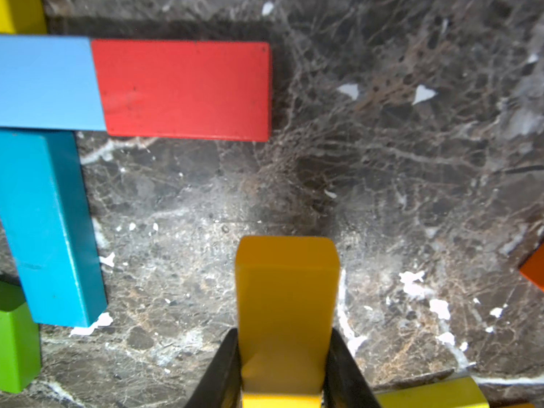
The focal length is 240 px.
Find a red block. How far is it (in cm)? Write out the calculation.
Position in the image: (181, 89)
Edges: (99, 88), (271, 92)
Span in pixels = √((271 - 99)² + (92 - 88)²) = 172 px
Physical span ≈ 6.0 cm
Distance = focal length × physical span / span in pixels = 240 × 6.0 / 172 = 8.4 cm
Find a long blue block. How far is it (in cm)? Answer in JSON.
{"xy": [29, 161], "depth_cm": 9.5}
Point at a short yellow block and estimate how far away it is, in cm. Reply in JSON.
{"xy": [456, 393], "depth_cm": 13.6}
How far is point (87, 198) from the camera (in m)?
0.12
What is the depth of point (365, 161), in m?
0.10
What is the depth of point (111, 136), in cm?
10.5
